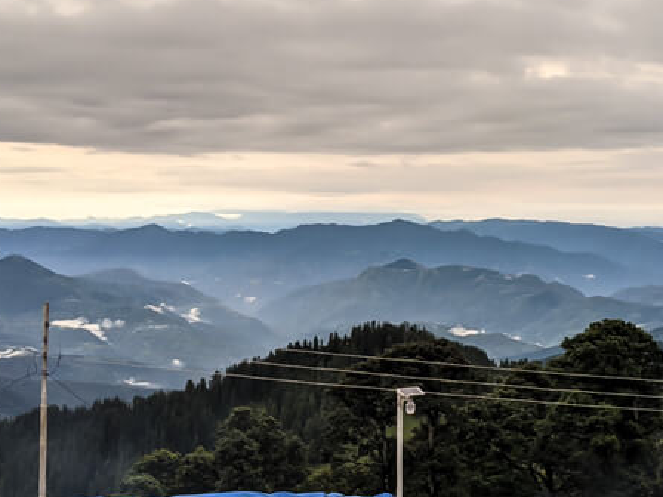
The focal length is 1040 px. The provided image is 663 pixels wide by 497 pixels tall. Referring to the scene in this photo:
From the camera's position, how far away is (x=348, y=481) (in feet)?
186

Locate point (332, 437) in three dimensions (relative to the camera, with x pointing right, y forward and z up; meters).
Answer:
(0.12, 62.84, -11.41)

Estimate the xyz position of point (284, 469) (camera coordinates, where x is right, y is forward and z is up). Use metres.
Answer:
(-2.80, 64.92, -13.76)

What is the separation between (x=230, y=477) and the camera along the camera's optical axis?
63.9 metres

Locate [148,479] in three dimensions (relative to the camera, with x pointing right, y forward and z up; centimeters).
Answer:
(-1209, 7088, -1554)

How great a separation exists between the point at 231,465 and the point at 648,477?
2803 cm

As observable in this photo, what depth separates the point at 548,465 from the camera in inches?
2335

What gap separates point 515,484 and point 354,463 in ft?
30.2

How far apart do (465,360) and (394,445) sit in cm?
997

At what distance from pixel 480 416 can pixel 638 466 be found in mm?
11457

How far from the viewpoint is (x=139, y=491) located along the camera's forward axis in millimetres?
70801

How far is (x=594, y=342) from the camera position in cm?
6208

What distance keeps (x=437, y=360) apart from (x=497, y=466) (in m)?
8.40

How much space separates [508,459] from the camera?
58.2 m

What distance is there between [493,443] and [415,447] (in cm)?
477

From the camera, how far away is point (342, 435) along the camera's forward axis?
2421 inches

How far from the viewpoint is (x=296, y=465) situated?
65.5 m

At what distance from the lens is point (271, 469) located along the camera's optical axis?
64.7 m
